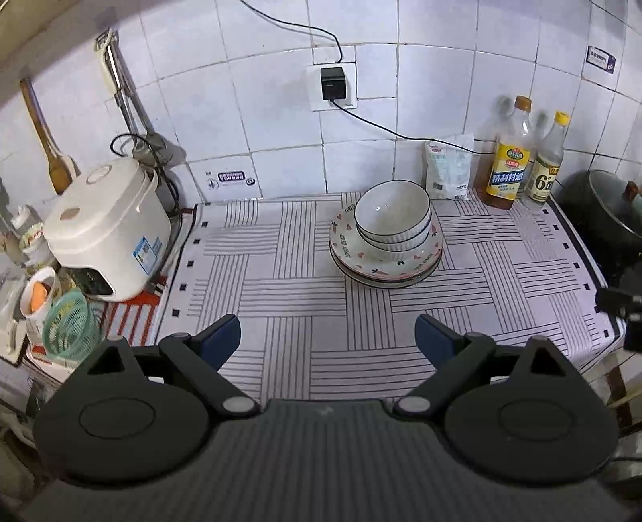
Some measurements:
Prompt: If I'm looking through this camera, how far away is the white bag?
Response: Roughly 56.7 cm.

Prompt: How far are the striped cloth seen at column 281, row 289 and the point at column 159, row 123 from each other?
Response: Roughly 41.9 cm.

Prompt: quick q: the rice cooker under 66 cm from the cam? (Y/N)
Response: Y.

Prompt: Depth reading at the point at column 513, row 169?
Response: Roughly 52.3 cm.

